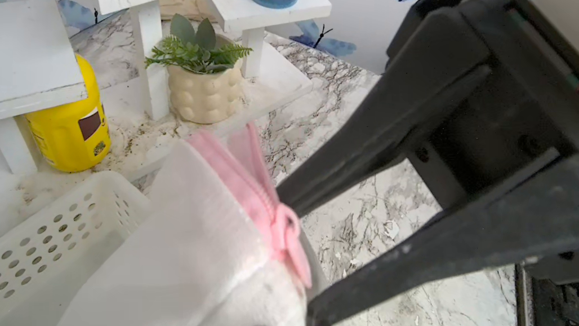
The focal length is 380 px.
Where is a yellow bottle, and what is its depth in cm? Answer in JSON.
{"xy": [70, 132], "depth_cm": 39.3}
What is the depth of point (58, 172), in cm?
43.3
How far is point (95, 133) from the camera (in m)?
0.420
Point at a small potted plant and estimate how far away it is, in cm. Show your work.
Position in the image: (202, 56)
Opposite edges: (158, 44), (241, 99)
Size in pixels = √((241 − 158)² + (99 − 44)²) = 100 px
True size ≈ 13.2 cm
Depth = focal length × true size ÷ size in pixels = 380 × 13.2 ÷ 100 = 50.2 cm
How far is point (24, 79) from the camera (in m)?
0.324
